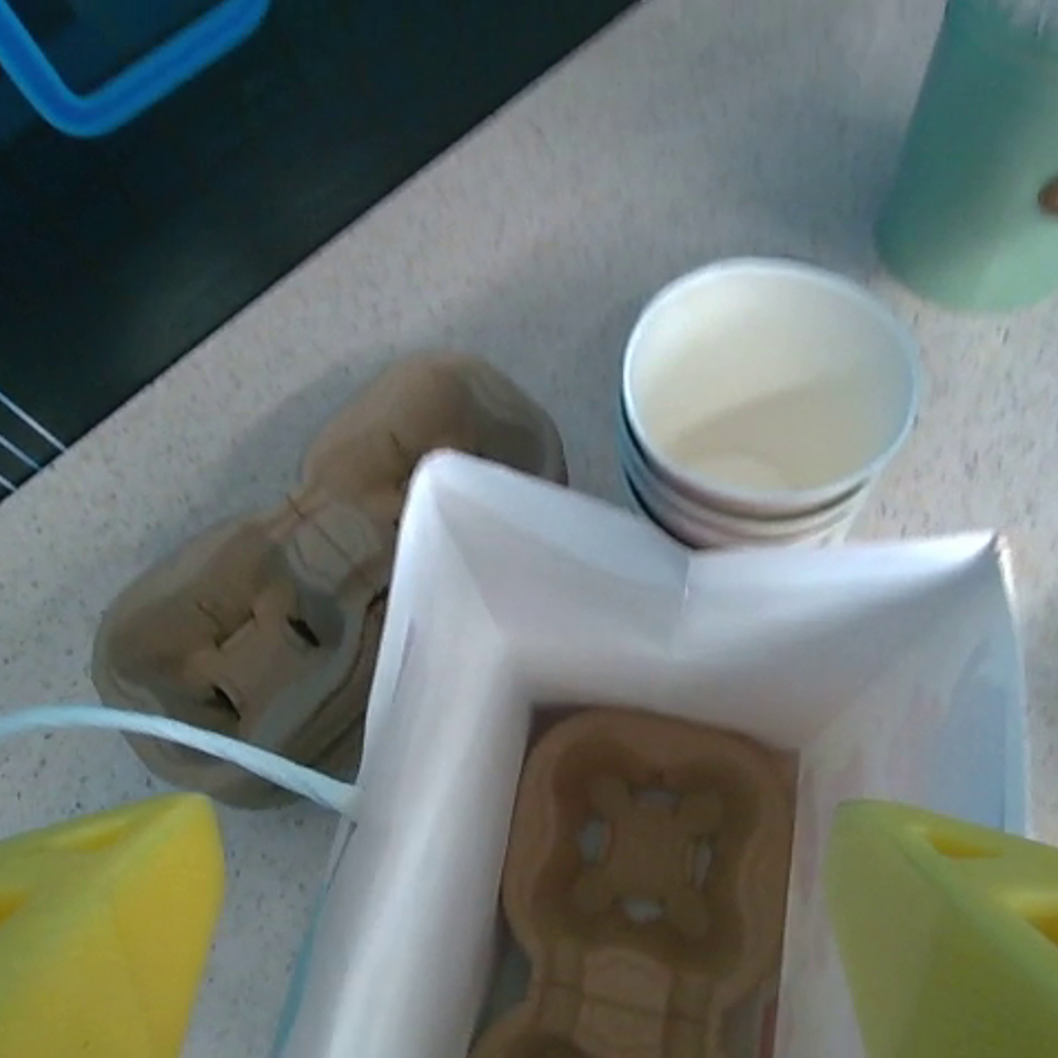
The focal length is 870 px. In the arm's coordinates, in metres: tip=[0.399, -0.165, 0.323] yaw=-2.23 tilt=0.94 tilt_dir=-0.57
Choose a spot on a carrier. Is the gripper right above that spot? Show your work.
Carrier: at (642, 872)
Spot straight below the gripper: (612, 927)
Offset right in the picture ~ 0.013 m
Offset up in the picture ~ 0.022 m
Picture right, in the arm's axes = (cos(yaw), sin(yaw)) = (cos(-2.23), sin(-2.23)) = (-0.612, -0.790)
Picture up, in the arm's axes = (-sin(yaw), cos(yaw)) = (0.790, -0.612)
Move = offset right * picture right + offset up * picture up = 0.013 * (-0.612, -0.790) + 0.022 * (0.790, -0.612) = (0.009, -0.024) m
Target = tip + move = (0.399, -0.165) + (0.009, -0.024) = (0.408, -0.189) m
Length of the move = sqrt(0.009**2 + (-0.024)**2) = 0.026 m
Lined up (within 0.02 m)? 0.026 >= 0.02, so no
